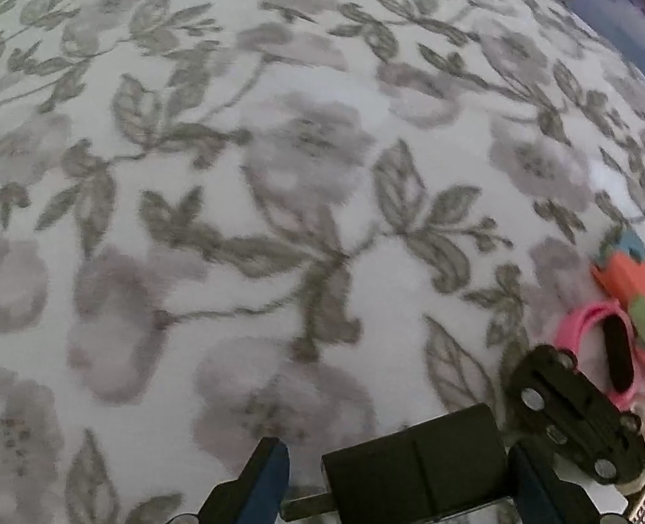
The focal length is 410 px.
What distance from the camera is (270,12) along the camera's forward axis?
22.9cm

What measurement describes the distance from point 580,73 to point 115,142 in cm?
33.0

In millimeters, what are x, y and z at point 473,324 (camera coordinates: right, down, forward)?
(67, 27, 171)

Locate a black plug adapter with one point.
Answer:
(417, 475)

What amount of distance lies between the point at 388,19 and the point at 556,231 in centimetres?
17.8

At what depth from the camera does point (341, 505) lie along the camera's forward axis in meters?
0.092

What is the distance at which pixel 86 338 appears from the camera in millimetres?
149

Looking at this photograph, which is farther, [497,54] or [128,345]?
[497,54]

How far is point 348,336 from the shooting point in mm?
162

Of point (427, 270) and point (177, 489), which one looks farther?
point (427, 270)

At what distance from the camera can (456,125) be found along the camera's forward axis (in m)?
0.207

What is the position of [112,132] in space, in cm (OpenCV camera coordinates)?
(-11.0, -7.1, 18.5)

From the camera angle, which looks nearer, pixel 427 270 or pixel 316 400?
pixel 316 400

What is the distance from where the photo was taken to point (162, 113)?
0.191 m

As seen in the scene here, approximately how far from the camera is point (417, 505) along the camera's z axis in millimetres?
90

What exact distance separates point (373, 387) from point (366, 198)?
0.278 ft

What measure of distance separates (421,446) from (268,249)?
0.104m

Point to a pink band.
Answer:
(595, 336)

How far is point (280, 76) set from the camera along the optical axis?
0.206 meters
